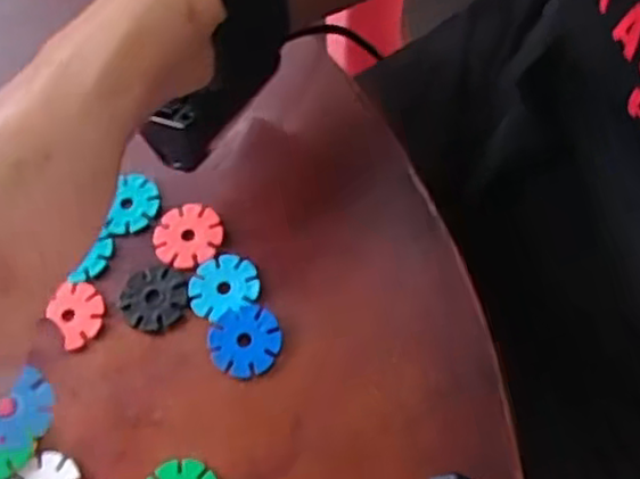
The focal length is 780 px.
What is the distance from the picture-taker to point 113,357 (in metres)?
0.355

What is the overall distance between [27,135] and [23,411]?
0.340ft

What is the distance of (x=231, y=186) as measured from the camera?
38.7 centimetres

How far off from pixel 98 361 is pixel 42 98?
14.1 centimetres

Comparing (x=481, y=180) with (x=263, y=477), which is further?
(x=481, y=180)

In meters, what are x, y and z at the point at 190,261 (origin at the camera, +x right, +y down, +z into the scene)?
(-0.059, 0.011, 0.367)

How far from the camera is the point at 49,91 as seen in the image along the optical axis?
0.257 m

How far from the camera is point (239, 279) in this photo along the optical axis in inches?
14.13

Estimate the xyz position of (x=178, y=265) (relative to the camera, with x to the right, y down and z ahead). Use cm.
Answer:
(-6.5, 1.3, 36.7)

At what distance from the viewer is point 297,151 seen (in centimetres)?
39.6

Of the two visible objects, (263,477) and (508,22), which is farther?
(508,22)

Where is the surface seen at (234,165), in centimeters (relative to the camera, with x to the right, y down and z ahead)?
(-4.2, -3.6, 39.3)

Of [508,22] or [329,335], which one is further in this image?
[508,22]

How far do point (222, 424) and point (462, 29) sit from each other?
27.8 cm

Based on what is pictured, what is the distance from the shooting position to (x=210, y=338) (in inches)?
13.75

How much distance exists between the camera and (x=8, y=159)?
0.809ft

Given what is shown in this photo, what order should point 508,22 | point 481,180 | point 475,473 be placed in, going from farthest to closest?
point 508,22 → point 481,180 → point 475,473

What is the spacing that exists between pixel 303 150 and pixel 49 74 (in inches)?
6.18

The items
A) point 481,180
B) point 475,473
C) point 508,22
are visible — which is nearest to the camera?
point 475,473

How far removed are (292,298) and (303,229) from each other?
0.119 feet

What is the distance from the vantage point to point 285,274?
0.362 m

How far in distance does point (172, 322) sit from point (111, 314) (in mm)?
30

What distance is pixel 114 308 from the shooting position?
36.4 cm
